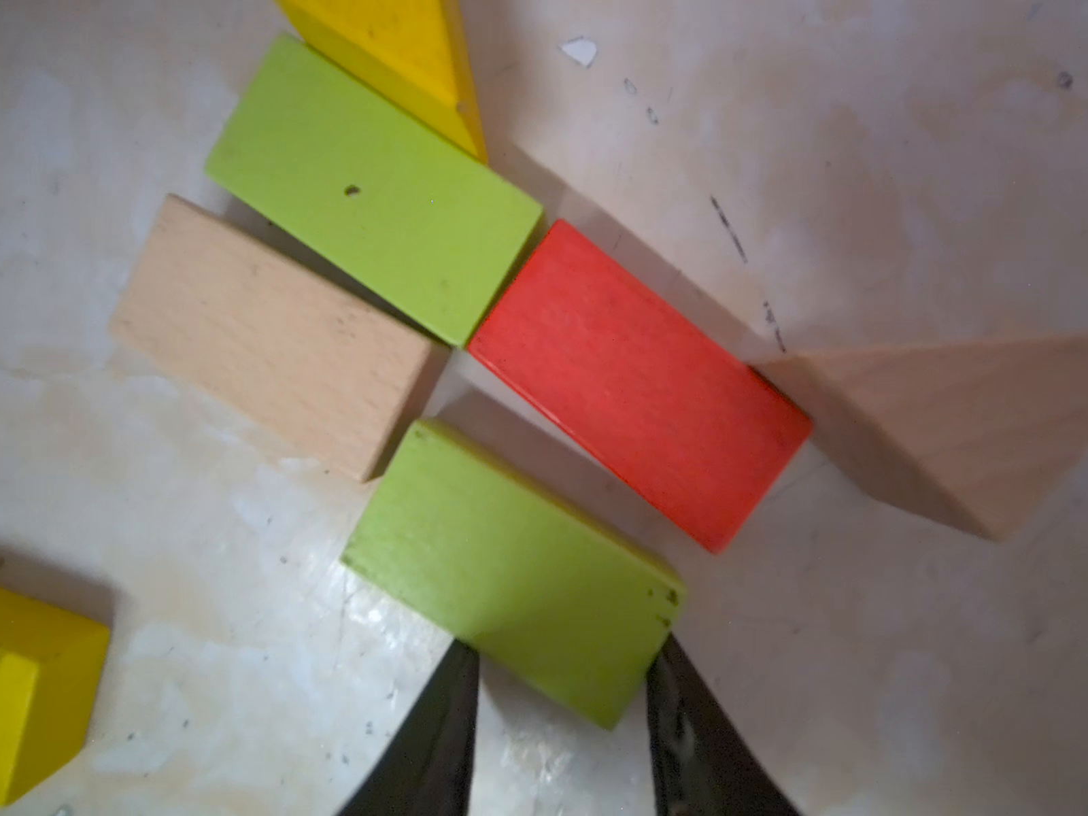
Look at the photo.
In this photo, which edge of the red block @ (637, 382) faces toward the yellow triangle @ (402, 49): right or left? left
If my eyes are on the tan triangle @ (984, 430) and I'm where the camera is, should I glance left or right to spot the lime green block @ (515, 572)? left
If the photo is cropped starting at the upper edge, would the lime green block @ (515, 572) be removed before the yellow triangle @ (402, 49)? no
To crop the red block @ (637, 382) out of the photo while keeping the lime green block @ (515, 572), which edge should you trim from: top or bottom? top
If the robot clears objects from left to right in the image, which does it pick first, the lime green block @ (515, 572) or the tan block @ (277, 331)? the tan block
